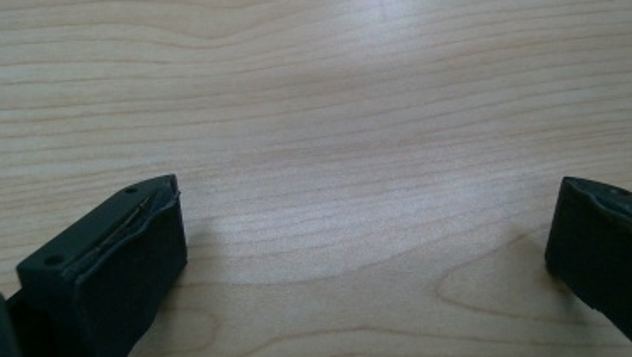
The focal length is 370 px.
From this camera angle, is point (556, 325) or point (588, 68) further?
point (588, 68)

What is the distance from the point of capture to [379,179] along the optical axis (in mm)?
135

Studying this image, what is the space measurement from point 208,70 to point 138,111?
3.3 centimetres

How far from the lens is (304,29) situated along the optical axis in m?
0.167

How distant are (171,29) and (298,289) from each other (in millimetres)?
130

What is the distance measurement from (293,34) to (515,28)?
0.099 meters

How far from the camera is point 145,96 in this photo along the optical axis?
15.5 centimetres

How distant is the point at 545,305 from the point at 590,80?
98 mm

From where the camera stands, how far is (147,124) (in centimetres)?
14.9

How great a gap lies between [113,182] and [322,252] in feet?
0.270

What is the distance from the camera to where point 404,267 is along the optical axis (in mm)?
121

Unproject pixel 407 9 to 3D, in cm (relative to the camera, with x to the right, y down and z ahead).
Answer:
(4.3, -7.8, 17.0)

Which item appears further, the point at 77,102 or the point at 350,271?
the point at 77,102

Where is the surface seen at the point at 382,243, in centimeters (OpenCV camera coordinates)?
(2.3, 2.2, 12.4)

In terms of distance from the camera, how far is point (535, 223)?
12.5 centimetres

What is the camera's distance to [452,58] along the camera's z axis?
0.157 metres

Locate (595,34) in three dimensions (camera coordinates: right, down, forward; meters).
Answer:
(0.124, -0.064, 0.160)

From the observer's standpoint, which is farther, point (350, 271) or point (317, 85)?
point (317, 85)

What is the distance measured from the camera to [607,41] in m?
0.158

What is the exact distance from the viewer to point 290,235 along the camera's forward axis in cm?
12.7

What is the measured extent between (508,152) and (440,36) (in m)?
0.061
